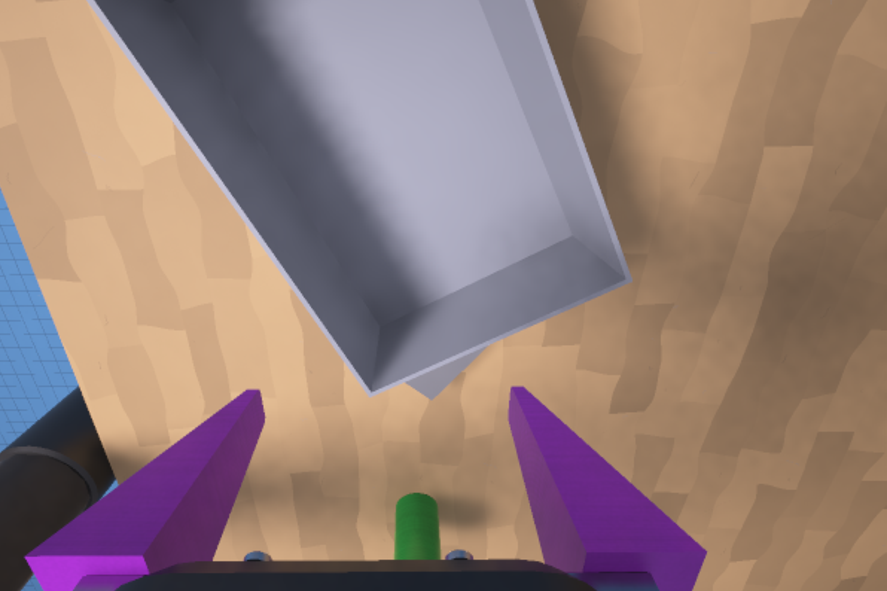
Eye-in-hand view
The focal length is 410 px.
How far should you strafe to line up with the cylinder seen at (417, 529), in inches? Right: 0.5 in.
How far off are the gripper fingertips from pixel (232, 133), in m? 0.180 m.
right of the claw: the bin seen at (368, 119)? No.
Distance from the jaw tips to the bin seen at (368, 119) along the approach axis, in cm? 16.6 cm.
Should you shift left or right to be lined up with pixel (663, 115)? Right.
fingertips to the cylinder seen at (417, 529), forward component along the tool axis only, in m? 0.135 m.
